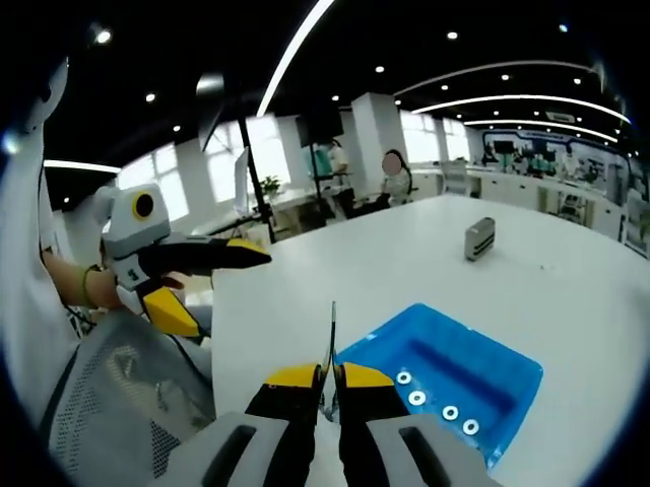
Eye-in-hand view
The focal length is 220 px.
Is the surface at [361, 355] farther from the camera than the surface at [501, 287], or is it the other way around? the surface at [501, 287]
Is distance camera to the surface at [282, 149] smaller than 180 cm? no
Tell me whether the surface at [248, 393] is closer to the camera than the surface at [268, 251]. yes
Find which of the surface at [311, 332] and the surface at [169, 149] lies farther from the camera. the surface at [169, 149]
How far do you reckon the surface at [248, 393] is from the surface at [268, 251]? about 50.4 cm
What is the Euclidean distance between the surface at [361, 355] and the surface at [311, 332]? about 11.7 cm
